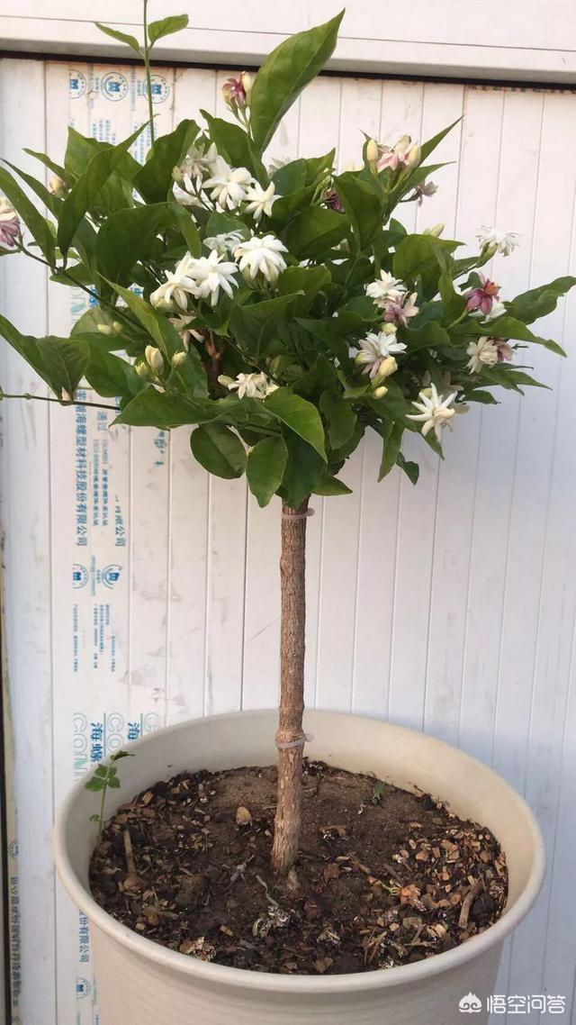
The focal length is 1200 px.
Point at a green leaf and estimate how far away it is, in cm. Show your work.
Location: (288, 77)
Edges: (252, 138), (341, 12)
Apparent span = √((341 - 252)² + (138 - 12)²) = 154 px
Physical span ≈ 8.8 cm
Depth = focal length · physical span / apparent span = 1200 · 8.8 / 154 = 68.6 cm
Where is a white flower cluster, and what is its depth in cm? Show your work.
Location: (220, 185)
Edges: (175, 168), (273, 203)
Apparent span = √((273 - 175)² + (203 - 168)²) = 104 px
Physical span ≈ 6.2 cm
Depth = focal length · physical span / apparent span = 1200 · 6.2 / 104 = 71.5 cm
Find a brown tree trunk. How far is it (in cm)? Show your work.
Location: (290, 689)
Edges: (284, 874), (305, 502)
Apparent span = √((305 - 284)² + (874 - 502)²) = 373 px
Physical span ≈ 26.2 cm
Depth = focal length · physical span / apparent span = 1200 · 26.2 / 373 = 84.3 cm
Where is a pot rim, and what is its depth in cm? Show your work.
Location: (287, 980)
Edges: (66, 890), (533, 902)
Apparent span = √((533 - 66)² + (902 - 890)²) = 467 px
Physical span ≈ 27.9 cm
Depth = focal length · physical span / apparent span = 1200 · 27.9 / 467 = 71.7 cm
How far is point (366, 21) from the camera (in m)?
0.943
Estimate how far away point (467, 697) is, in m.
1.071
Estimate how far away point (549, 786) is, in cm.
108.7
